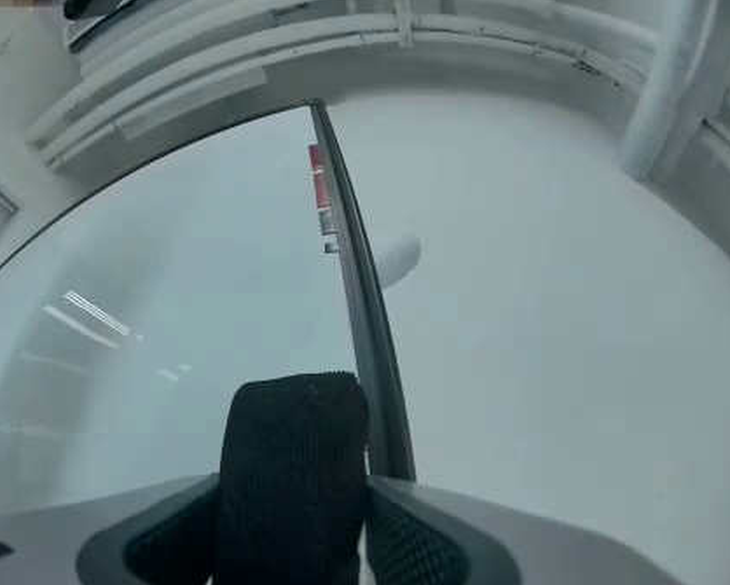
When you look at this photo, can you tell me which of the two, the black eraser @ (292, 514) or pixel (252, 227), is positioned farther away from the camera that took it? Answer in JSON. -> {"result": "pixel (252, 227)"}
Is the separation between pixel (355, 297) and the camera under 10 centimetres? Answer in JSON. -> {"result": false}
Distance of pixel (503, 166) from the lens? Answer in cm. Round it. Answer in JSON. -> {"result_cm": 83}
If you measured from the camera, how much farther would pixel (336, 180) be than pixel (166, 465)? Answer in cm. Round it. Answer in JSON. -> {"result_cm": 13}
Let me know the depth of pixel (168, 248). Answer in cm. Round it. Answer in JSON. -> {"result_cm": 21}
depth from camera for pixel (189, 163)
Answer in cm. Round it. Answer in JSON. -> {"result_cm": 32}
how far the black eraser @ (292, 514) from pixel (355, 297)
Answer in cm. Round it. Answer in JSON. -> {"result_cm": 12}
